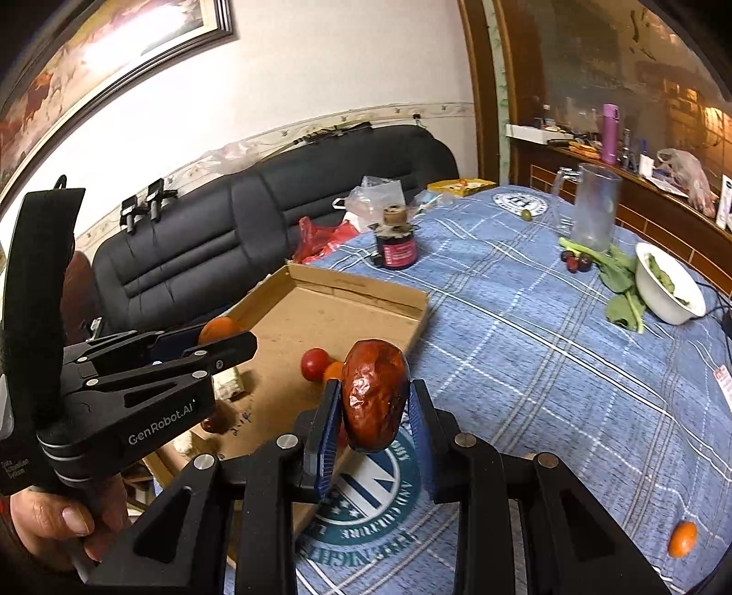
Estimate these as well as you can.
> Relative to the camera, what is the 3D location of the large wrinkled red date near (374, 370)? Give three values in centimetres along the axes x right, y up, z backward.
(0.1, -2.1, -10.6)
